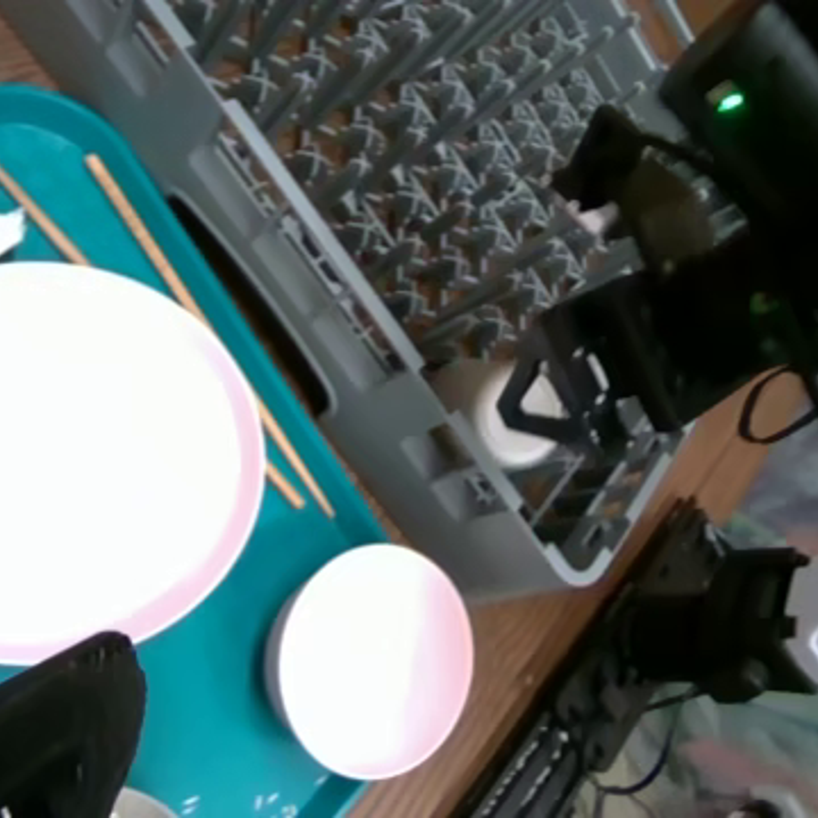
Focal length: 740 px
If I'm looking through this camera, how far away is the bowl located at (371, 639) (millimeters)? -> 398 millimeters.
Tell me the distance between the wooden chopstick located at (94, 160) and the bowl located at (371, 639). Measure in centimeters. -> 30 centimeters.
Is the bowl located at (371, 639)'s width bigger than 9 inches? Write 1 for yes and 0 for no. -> 0
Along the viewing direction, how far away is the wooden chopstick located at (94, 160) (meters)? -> 0.40 meters.
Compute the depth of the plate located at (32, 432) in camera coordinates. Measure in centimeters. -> 35 centimeters.
